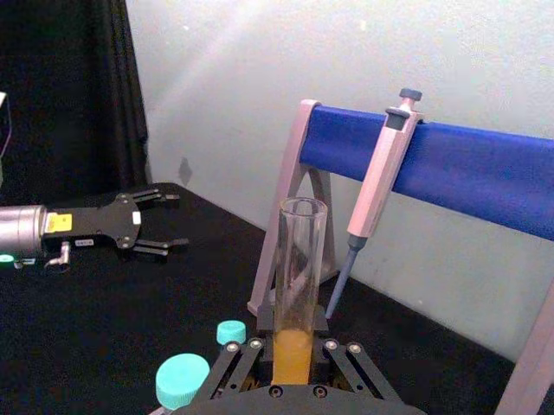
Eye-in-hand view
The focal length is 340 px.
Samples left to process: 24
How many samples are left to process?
24 samples
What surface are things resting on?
a black tabletop
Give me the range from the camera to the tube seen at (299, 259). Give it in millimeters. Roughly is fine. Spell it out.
One hundred nineteen millimetres
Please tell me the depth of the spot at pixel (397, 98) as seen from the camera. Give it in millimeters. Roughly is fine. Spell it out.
Four hundred twenty-four millimetres
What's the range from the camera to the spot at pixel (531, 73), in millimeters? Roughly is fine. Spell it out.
Three hundred twenty-two millimetres
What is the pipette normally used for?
transferring small amounts of liquid
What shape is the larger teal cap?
It is round, like a short cylinder.
